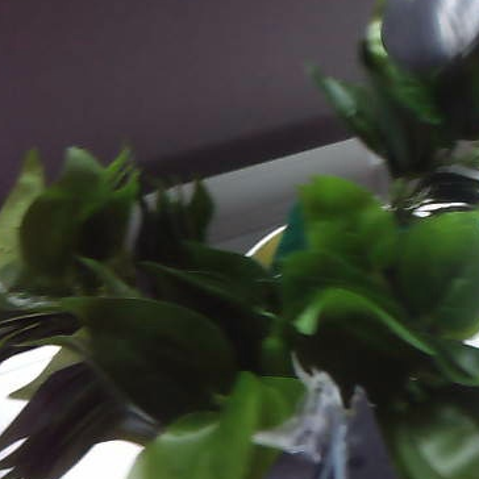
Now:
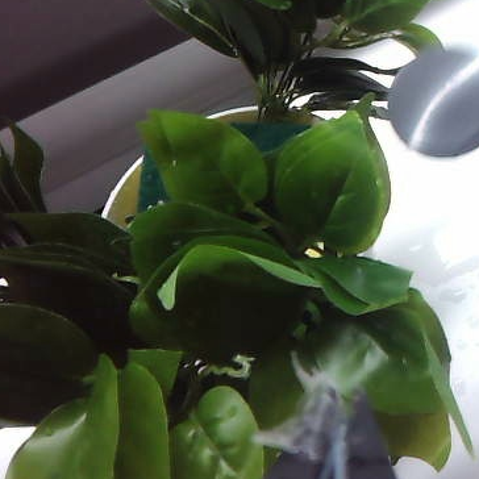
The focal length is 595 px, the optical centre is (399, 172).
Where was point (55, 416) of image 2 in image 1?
[186, 421]
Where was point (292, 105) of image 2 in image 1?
[422, 210]
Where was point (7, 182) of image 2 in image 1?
[180, 224]
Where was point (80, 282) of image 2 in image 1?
[231, 309]
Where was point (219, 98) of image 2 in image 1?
hidden
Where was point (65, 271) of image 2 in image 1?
[222, 297]
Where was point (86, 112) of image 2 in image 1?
[229, 189]
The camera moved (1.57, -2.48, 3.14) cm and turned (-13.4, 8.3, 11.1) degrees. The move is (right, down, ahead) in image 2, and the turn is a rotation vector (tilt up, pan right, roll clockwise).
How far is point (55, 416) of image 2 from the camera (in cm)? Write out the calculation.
In image 1: (186, 421)
Lens distortion: small
Without the rotation = (186, 421) rotated by (13.4, -8.3, -11.1) degrees = (143, 322)
Parallax in y = 322 − 416 = -94 px
Pixels from centre = 322 − 172 = 150 px
Depth = (focal length × move down − pixels from centre × move ahead) ÷ parallax = (595 × (-2.48) − 150 × 3.14) ÷ (-94) = (-1475.6 − 471) ÷ (-94) = -1946.6 ÷ (-94) = 20.7 cm
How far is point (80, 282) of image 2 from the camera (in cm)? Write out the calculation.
In image 1: (231, 309)
Lens distortion: small
Without the rotation = (231, 309) rotated by (13.4, -8.3, -11.1) degrees = (158, 210)
Parallax in x = 158 − 80 = 78 px
Pixels from centre = 158 − 399 = -241 px
Depth = (focal length × move right − pixels from centre × move ahead) ÷ parallax = (595 × 1.57 − (-241) × 3.14) ÷ 78 = (934.15 − (-756.74)) ÷ 78 = 1690.89 ÷ 78 = 21.7 cm
